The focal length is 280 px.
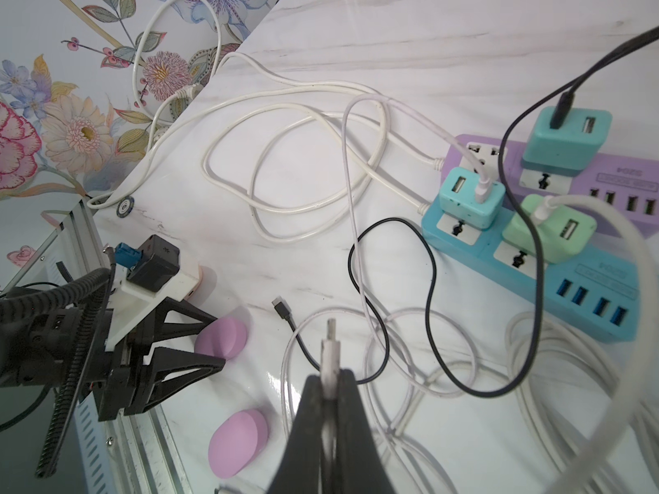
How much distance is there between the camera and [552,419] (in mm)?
206

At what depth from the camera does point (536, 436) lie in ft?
0.684

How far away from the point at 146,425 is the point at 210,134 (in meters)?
0.401

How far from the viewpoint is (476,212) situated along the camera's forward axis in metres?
0.204

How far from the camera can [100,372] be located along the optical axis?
216 mm

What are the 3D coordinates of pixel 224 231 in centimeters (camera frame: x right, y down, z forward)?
(-14.7, -2.1, 38.1)

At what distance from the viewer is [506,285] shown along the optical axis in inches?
9.44

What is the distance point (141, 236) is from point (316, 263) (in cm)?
32.2

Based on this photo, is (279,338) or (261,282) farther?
(261,282)

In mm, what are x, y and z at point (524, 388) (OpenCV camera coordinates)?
(144, 97, 213)

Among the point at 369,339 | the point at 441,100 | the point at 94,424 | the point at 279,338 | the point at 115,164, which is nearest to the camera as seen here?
the point at 369,339

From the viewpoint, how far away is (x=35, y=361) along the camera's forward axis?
19.4 centimetres

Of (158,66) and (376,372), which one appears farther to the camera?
(158,66)

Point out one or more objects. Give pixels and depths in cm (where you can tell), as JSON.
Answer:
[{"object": "white charging cable", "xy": [331, 342]}, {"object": "blue power strip", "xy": [532, 265]}, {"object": "purple power strip", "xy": [618, 171], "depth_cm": 21.7}]

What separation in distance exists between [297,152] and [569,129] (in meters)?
0.284

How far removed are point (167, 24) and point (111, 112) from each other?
7.26 inches

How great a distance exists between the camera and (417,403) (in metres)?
0.242

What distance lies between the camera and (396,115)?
0.341 metres
